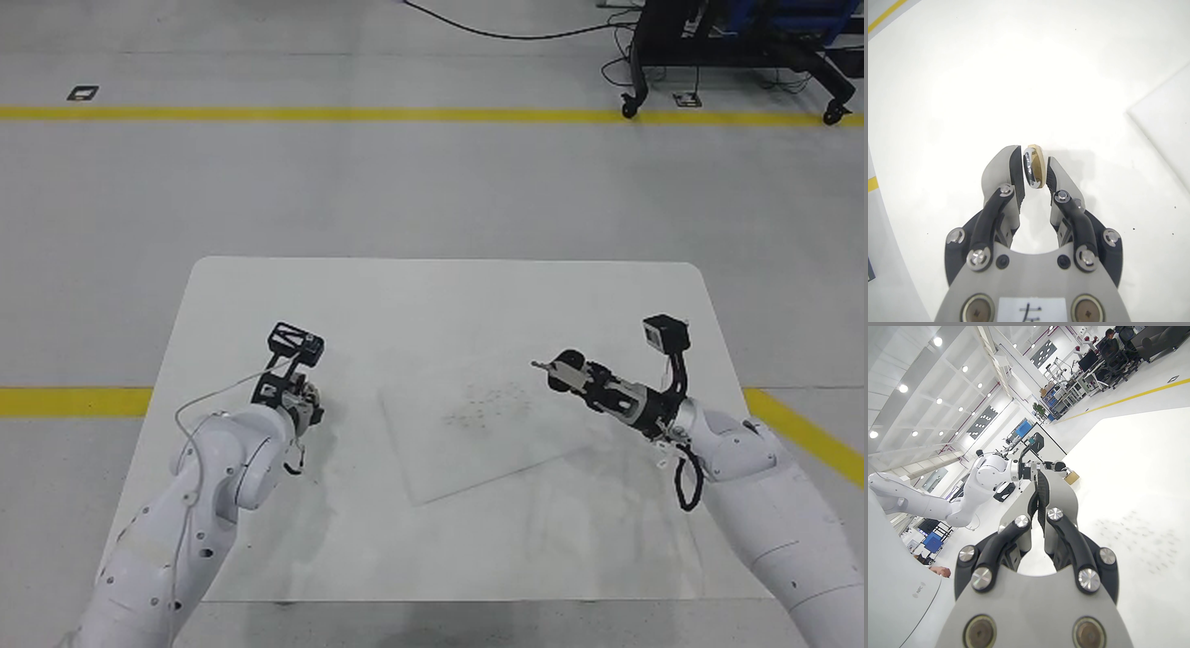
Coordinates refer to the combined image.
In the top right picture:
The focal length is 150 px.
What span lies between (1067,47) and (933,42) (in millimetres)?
203

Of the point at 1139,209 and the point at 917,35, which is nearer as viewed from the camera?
the point at 1139,209

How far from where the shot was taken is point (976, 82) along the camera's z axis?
0.654 feet

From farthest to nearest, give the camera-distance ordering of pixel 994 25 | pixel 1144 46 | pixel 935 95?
pixel 935 95
pixel 994 25
pixel 1144 46

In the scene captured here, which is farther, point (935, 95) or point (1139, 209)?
point (935, 95)

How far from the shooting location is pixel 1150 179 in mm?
153

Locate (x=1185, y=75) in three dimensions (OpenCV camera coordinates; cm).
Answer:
(17.4, -9.6, 13.8)

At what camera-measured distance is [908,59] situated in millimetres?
227

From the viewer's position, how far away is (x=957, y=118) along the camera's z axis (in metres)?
0.208

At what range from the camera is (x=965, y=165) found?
20.7 centimetres

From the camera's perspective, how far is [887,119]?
239 mm

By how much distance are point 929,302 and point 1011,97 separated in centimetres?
36.3

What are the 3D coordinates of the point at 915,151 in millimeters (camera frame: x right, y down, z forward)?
(-175, -14, 227)

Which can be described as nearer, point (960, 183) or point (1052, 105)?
point (1052, 105)

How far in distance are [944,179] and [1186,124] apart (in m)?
0.313

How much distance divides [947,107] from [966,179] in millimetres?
107

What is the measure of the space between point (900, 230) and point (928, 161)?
137 mm

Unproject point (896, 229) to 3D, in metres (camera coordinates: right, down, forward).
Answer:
(-0.227, 0.117, 0.244)

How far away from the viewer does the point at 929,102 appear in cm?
21.8

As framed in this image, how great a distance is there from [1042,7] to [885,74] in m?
0.276

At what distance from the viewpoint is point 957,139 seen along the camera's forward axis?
20.9 centimetres

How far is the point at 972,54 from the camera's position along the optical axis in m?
0.200

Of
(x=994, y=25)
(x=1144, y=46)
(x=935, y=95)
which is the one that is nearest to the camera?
(x=1144, y=46)
